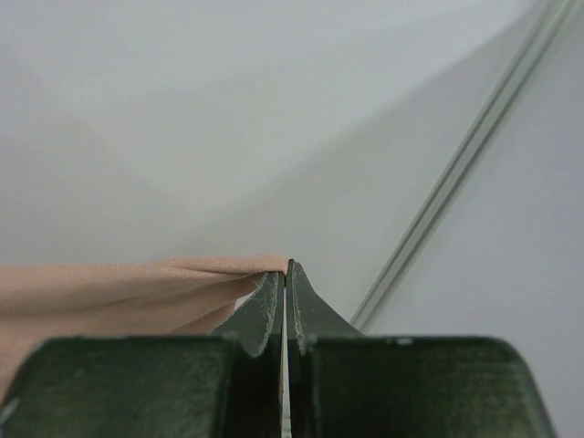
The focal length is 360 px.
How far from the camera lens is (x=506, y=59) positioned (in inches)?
20.00

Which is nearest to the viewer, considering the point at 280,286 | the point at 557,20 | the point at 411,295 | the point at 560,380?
the point at 280,286

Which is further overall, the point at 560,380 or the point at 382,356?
the point at 560,380

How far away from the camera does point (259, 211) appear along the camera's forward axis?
0.59 metres

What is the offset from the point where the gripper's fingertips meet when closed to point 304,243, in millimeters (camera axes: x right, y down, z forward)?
(26, 20, 481)

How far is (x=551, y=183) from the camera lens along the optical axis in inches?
17.48

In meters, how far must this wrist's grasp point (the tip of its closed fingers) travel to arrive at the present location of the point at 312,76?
0.41

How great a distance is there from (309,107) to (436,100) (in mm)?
191

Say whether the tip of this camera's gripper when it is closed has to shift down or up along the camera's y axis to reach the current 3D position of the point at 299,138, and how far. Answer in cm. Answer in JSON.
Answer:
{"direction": "up", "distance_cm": 14.4}

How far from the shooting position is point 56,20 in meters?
0.43

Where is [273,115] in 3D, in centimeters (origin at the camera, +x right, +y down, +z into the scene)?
(-2.5, -15.2, 51.7)

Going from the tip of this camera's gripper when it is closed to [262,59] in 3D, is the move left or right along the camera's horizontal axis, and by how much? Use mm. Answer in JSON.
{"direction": "left", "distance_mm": 36}

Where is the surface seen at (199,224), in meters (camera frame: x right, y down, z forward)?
(-0.151, 0.008, 0.593)

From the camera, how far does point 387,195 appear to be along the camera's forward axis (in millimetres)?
601

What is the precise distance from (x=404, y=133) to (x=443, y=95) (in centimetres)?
7.6

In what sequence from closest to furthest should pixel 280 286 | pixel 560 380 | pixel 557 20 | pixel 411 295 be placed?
pixel 280 286, pixel 560 380, pixel 557 20, pixel 411 295

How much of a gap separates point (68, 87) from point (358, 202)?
455mm

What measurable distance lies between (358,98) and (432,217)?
0.24 metres

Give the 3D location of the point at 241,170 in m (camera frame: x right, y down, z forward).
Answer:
(-0.076, -0.077, 0.555)

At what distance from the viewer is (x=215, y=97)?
497mm

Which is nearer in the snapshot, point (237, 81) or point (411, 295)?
point (237, 81)

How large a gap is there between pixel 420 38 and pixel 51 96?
1.660 feet

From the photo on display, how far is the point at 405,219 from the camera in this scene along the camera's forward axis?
2.059ft

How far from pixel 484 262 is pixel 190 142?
461 mm

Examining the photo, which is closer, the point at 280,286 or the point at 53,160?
the point at 280,286

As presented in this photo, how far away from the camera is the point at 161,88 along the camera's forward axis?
0.48 m

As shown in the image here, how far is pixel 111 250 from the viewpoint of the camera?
59.9 cm
